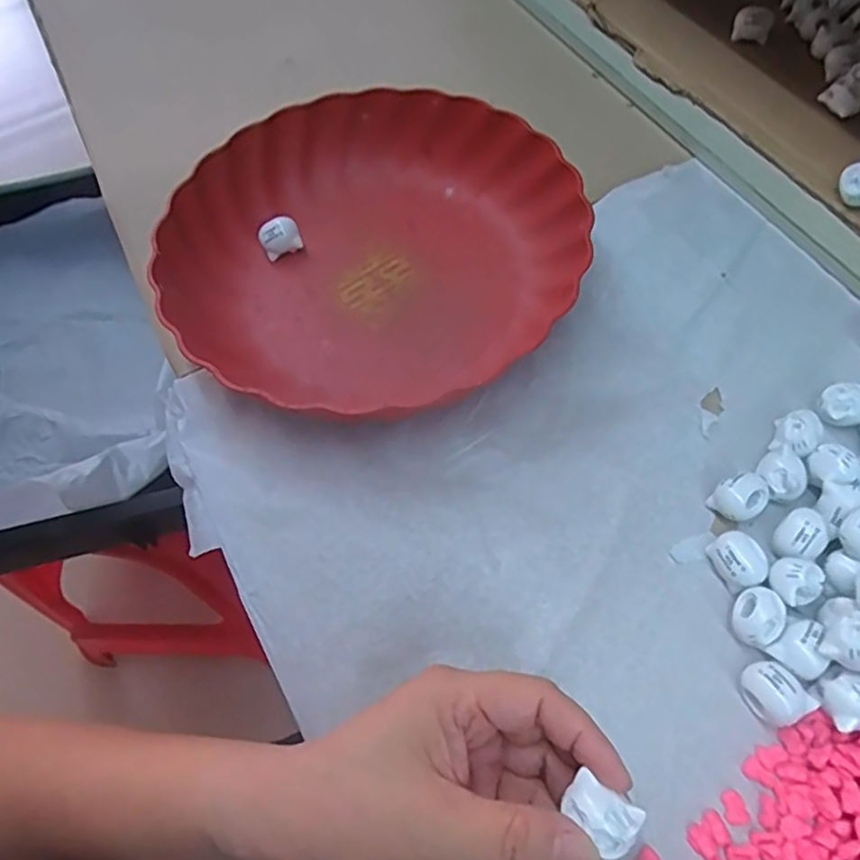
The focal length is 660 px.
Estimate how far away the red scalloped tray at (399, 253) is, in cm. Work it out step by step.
Endpoints: (150, 259), (593, 259)
Real size ~ 27.0 cm
Apparent size = 593 - 150 = 443 px
Depth = focal length * real size / apparent size = 660 * 27.0 / 443 = 40.2 cm
